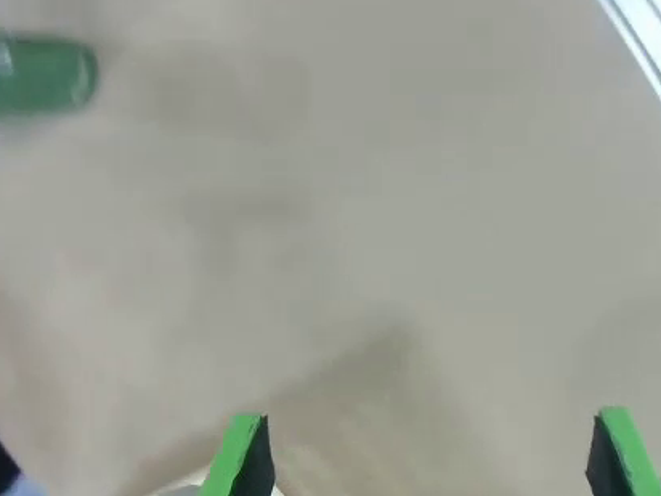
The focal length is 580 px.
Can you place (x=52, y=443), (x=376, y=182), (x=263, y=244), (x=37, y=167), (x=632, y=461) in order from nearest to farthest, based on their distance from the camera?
1. (x=632, y=461)
2. (x=376, y=182)
3. (x=263, y=244)
4. (x=37, y=167)
5. (x=52, y=443)

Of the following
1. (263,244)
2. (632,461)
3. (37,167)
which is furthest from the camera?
(37,167)

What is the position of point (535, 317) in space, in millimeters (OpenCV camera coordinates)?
(124, 42, 338)

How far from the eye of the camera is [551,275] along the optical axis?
1.083 feet

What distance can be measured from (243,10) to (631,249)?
0.28 m

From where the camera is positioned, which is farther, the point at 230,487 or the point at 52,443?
the point at 52,443

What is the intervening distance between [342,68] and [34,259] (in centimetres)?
27.2

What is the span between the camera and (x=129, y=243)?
1.268 feet

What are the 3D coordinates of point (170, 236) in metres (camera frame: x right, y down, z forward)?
(-0.106, -0.008, 0.378)

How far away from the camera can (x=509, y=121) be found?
31.6 cm

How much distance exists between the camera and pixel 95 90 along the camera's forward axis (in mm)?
367

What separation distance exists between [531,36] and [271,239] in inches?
7.81

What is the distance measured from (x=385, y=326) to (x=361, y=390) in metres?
0.05

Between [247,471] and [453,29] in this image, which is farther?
[453,29]

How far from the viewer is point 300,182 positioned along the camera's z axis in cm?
35.0

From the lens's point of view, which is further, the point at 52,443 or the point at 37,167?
the point at 52,443

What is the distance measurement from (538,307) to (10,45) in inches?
13.54

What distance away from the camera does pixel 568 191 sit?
31.7 cm

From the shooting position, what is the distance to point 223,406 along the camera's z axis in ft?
1.31

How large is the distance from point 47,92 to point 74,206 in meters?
0.10

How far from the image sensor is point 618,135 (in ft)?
0.99

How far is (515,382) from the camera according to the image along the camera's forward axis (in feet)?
1.15

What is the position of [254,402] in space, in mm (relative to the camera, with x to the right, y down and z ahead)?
(-54, 106, 393)
